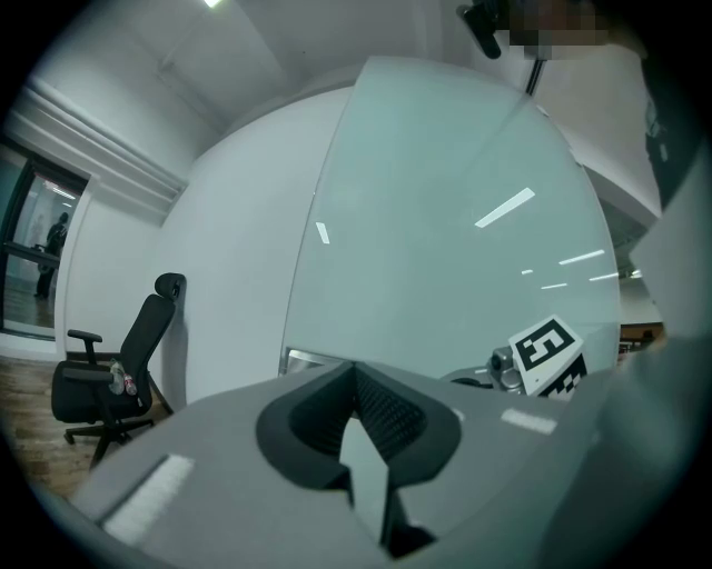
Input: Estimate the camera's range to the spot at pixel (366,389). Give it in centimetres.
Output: 9.0
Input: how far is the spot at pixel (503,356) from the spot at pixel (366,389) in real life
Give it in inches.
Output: 6.3
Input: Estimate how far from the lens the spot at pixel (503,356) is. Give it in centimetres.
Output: 13.6
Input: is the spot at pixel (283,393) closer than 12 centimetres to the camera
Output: yes
